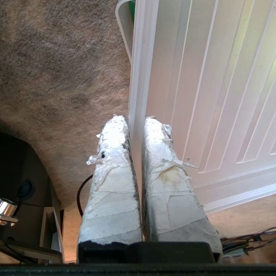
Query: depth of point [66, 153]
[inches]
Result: Approximately 20.6 inches.
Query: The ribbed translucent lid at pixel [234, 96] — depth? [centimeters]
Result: Approximately 19.2 centimeters.
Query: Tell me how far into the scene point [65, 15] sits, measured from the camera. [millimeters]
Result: Approximately 298 millimeters.
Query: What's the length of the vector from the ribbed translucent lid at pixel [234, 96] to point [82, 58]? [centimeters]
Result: Approximately 23.2 centimeters.
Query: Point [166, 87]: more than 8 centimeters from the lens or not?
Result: Yes.
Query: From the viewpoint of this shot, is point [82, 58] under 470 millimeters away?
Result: Yes.
